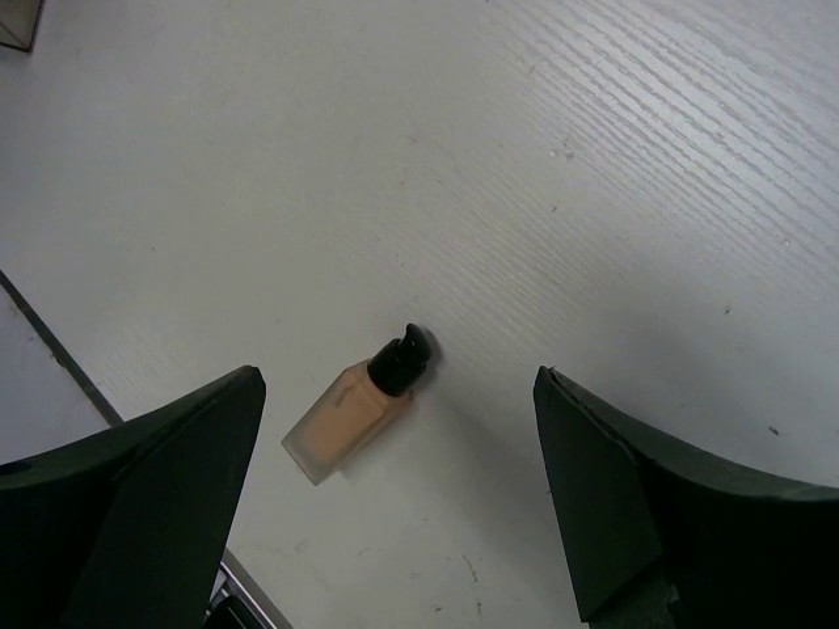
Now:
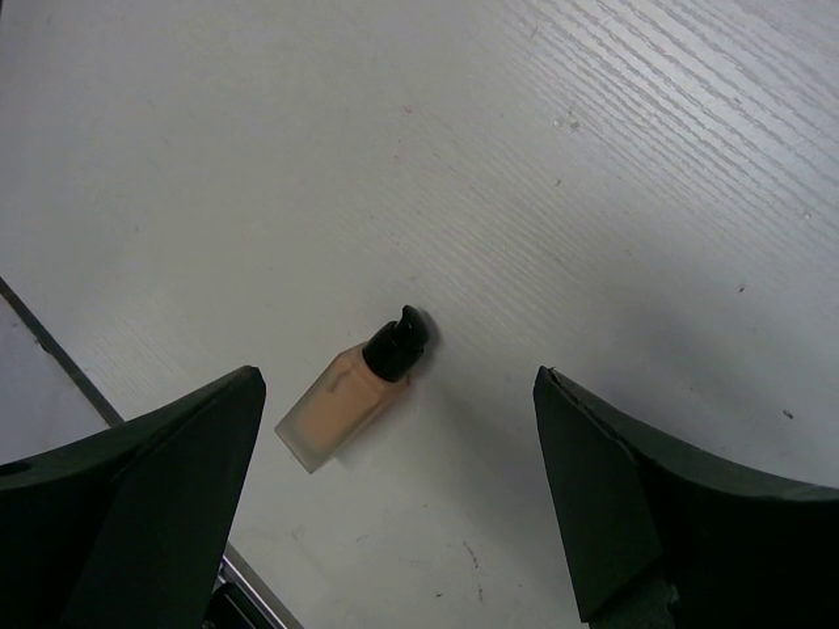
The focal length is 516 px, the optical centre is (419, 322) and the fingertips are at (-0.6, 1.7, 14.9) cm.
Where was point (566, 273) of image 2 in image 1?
[563, 294]
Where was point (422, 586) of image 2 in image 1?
[422, 600]
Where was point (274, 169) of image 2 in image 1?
[285, 193]
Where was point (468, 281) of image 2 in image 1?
[469, 301]
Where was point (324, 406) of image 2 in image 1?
[329, 420]
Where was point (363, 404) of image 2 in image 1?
[367, 418]
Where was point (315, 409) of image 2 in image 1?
[320, 423]
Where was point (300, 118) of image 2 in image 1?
[311, 146]
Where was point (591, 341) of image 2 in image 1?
[587, 359]
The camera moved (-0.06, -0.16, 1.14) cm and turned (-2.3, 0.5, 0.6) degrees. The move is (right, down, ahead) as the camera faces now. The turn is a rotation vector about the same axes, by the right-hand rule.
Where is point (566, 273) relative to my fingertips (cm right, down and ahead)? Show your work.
Match in image 1: (563, 294)
Lens distortion: small
Corrected for the turn = (563, 294) rotated by (2.3, -0.5, -0.6) degrees = (558, 272)
Disparity in x = 558 - 566 = -8 px, too small to triangulate
Depth by eye ≈ 22.0 cm
Right of the camera = (x - centre x) · depth / focal length = (566 - 419) · 22.0 / 516 = 6.3 cm
Down from the camera = (y - centre y) · depth / focal length = (273 - 322) · 22.0 / 516 = -2.1 cm
From the fingertips = (right, down, depth) - fingertips = (6.3, -2.1, 22.0) - (-0.6, 1.7, 14.9) = (6.9, -3.8, 7.1) cm
Is that point where the fingertips would close? no
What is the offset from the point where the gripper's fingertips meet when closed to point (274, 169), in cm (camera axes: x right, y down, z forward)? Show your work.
Match in image 1: (285, 193)
Lens distortion: small
Corrected for the turn = (285, 193) rotated by (2.3, -0.5, -0.6) degrees = (277, 172)
Disparity in x = 277 - 274 = 3 px, too small to triangulate
Depth by eye ≈ 27.4 cm
Right of the camera = (x - centre x) · depth / focal length = (274 - 419) · 27.4 / 516 = -7.7 cm
Down from the camera = (y - centre y) · depth / focal length = (169 - 322) · 27.4 / 516 = -8.1 cm
From the fingertips = (right, down, depth) - fingertips = (-7.7, -8.1, 27.4) - (-0.6, 1.7, 14.9) = (-7.1, -9.8, 12.5) cm
Is that point where the fingertips would close? no
